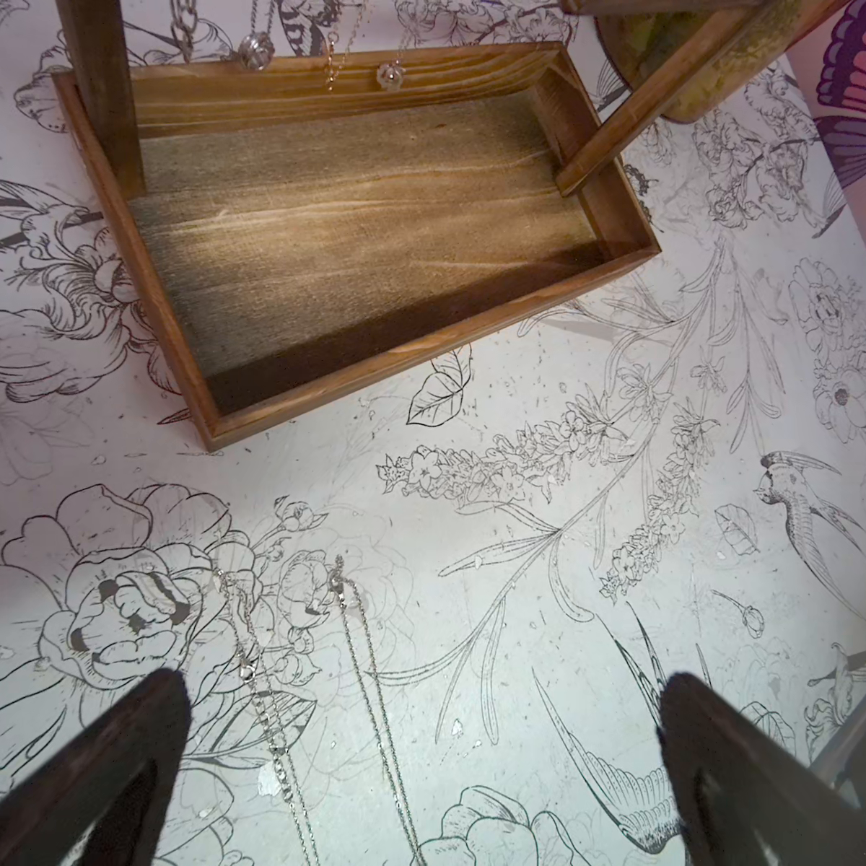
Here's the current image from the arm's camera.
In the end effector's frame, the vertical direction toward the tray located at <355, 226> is up.
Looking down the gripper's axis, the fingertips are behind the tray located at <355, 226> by 22.7 cm.
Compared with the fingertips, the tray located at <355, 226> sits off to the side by 4.0 cm to the left.
